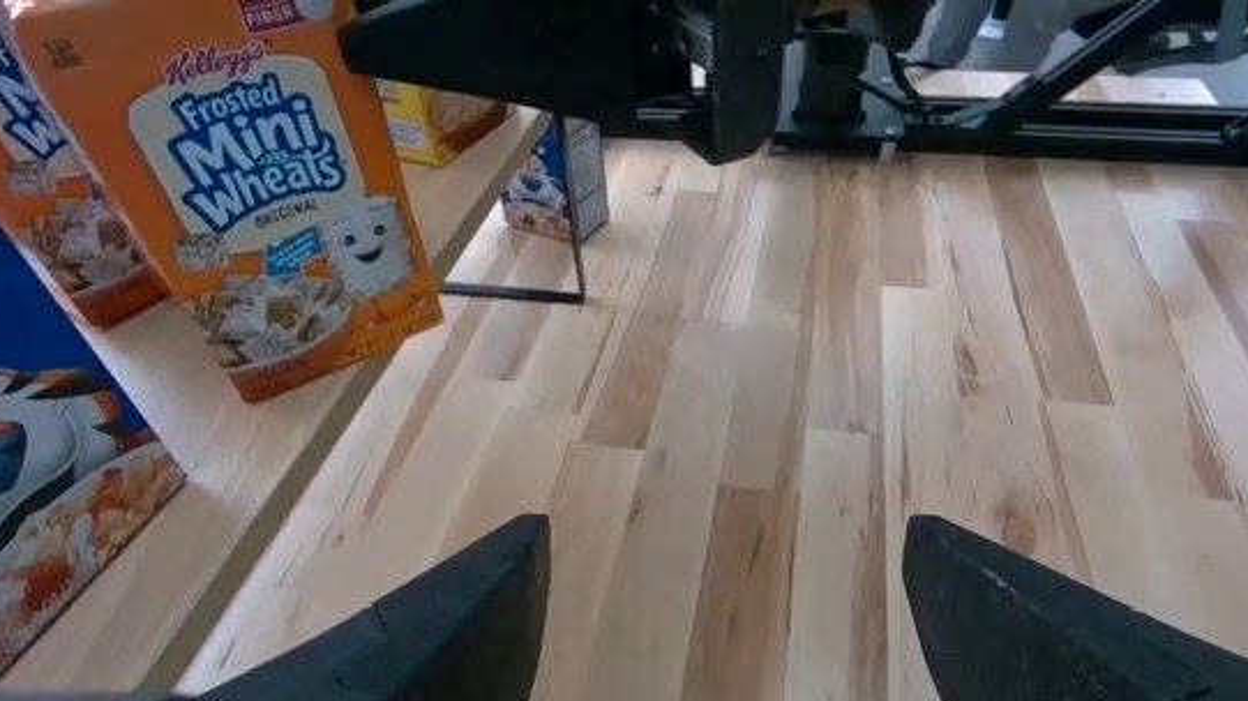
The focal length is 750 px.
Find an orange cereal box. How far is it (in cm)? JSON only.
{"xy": [227, 123], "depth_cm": 19.2}
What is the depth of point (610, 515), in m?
0.393
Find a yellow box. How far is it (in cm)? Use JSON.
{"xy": [441, 123], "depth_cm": 34.6}
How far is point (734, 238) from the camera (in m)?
0.571
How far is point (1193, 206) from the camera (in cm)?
58.0
